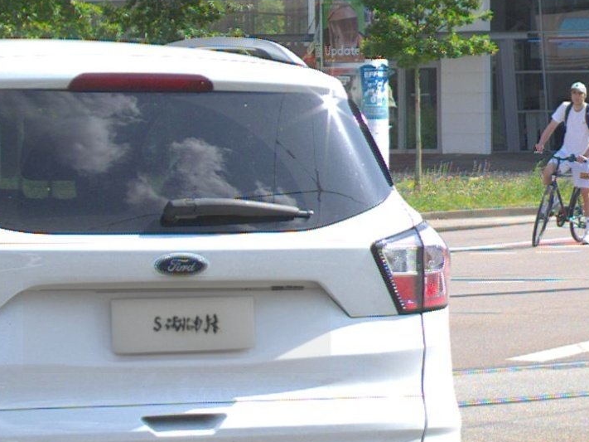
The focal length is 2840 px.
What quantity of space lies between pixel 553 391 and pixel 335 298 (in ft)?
28.7

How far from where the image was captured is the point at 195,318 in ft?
21.0

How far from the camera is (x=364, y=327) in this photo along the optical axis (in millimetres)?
6559

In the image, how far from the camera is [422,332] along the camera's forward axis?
6.61 metres

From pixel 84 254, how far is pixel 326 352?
0.58 meters

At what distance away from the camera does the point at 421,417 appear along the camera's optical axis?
6565 mm

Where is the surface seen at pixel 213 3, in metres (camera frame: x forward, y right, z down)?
(59.49, -1.70, -4.51)

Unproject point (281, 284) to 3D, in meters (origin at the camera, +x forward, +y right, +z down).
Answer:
(6.43, -0.03, 0.14)

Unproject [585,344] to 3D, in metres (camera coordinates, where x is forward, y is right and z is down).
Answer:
(17.69, 1.81, 0.77)

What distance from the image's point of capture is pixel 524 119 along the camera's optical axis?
79.3m

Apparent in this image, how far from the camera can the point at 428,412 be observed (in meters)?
6.60

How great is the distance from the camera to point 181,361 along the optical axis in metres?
6.43

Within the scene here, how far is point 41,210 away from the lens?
629 cm

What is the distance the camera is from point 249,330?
21.4ft
